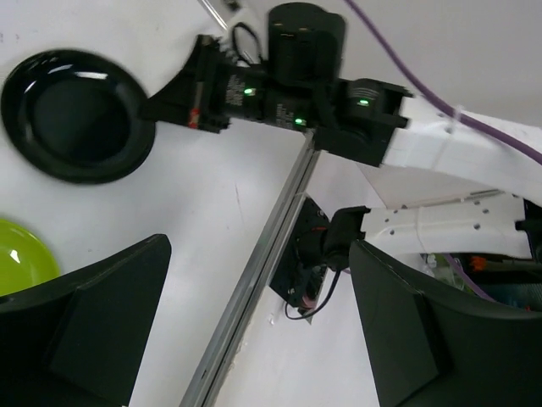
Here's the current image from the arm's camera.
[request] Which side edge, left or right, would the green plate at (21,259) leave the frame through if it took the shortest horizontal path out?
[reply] left
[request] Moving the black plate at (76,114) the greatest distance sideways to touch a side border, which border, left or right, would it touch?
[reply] right
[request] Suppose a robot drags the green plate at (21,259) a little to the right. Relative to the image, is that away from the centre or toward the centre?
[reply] toward the centre
